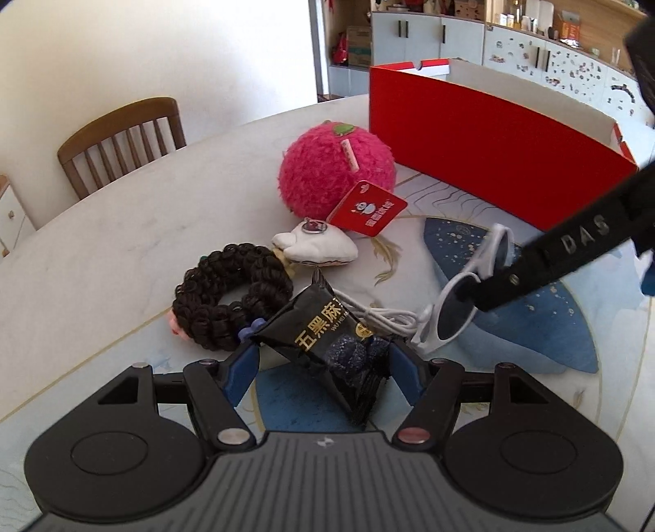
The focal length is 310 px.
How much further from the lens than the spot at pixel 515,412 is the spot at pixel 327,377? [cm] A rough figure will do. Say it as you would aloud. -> eight centimetres
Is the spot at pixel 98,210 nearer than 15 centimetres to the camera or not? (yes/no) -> no
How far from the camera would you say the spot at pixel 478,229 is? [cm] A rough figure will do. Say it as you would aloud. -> twenty-five centimetres
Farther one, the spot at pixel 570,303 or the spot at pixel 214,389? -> the spot at pixel 570,303
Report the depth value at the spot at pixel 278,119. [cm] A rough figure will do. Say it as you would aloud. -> forty-six centimetres
